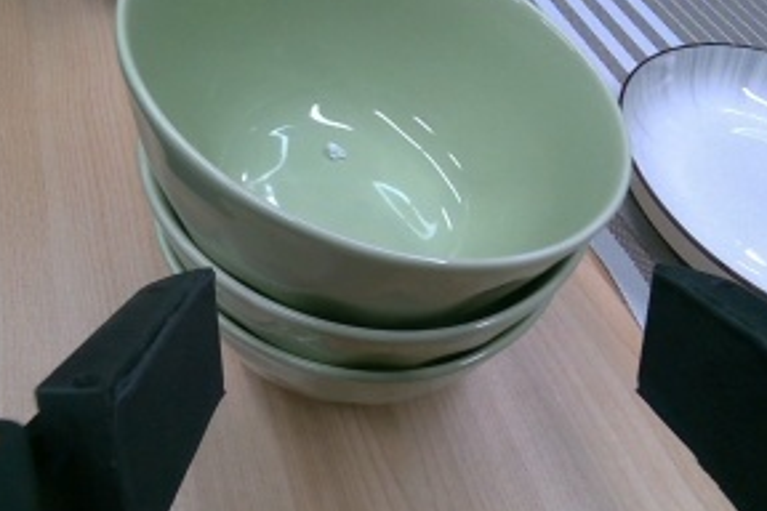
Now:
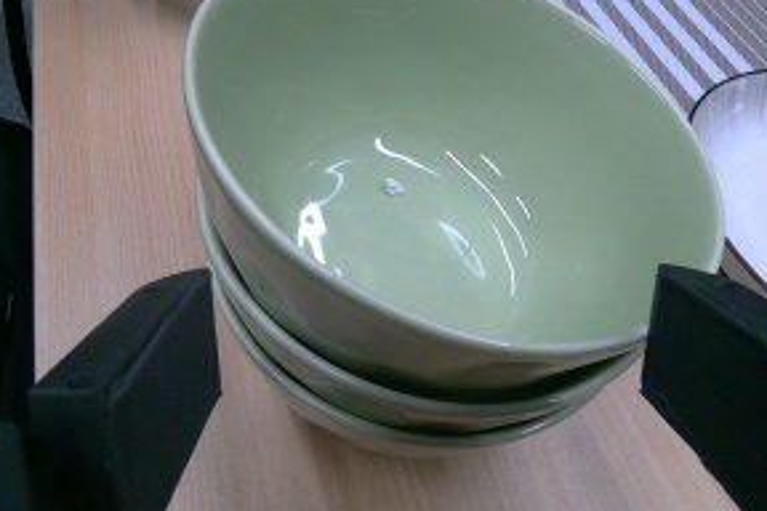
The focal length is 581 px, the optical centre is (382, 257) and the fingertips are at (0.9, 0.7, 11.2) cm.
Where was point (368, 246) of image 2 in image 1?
[316, 206]
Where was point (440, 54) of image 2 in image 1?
[375, 22]
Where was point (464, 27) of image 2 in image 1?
out of view
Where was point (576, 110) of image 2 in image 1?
[503, 70]
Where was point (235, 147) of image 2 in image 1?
[177, 109]
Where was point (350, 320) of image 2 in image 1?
[302, 258]
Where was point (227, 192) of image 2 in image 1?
[174, 149]
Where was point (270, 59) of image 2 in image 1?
[208, 26]
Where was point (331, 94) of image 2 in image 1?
[271, 62]
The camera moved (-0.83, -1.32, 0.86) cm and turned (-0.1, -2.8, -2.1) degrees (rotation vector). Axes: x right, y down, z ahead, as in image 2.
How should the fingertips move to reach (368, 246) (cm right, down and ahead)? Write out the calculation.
In image 1: (316, 206)
Lens distortion: small
With the camera's turn undone = (316, 206) rotated by (0.1, 2.8, 2.1) degrees = (347, 203)
Shift in y = 203 - 246 = -43 px
Pixels from centre = 203 - 257 = -54 px
Depth = (focal length * move down - pixels from centre * move ahead) / shift = (581 * (-1.32) - (-54) * 0.86) / (-43) = (-766.92 - (-46.44)) / (-43) = -720.48 / (-43) = 16.8 cm
Right of the camera = (x - centre x) * depth / focal length = (368 - 382) * 16.8 / 581 = -0.4 cm
Down from the camera = (y - centre y) * depth / focal length = (246 - 257) * 16.8 / 581 = -0.3 cm
Offset = (right, down, depth) - fingertips = (-0.4, -0.3, 16.8) - (0.9, 0.7, 11.2) = (-1.3, -1.0, 5.6) cm
If I closed now, would that point be between the fingertips? no
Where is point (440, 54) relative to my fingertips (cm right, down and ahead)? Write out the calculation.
In image 1: (375, 22)
Lens distortion: small
With the camera's turn undone = (375, 22) rotated by (0.1, 2.8, 2.1) degrees = (412, 21)
Shift in y = 21 - 54 = -33 px
Pixels from centre = 21 - 257 = -236 px
Depth = (focal length * move down - pixels from centre * move ahead) / shift = (581 * (-1.32) - (-236) * 0.86) / (-33) = (-766.92 - (-202.96)) / (-33) = -563.96 / (-33) = 17.1 cm
Right of the camera = (x - centre x) * depth / focal length = (440 - 382) * 17.1 / 581 = 1.7 cm
Down from the camera = (y - centre y) * depth / focal length = (54 - 257) * 17.1 / 581 = -6.0 cm
Offset = (right, down, depth) - fingertips = (1.7, -6.0, 17.1) - (0.9, 0.7, 11.2) = (0.8, -6.7, 5.9) cm
If I closed now, would that point be between the fingertips? no
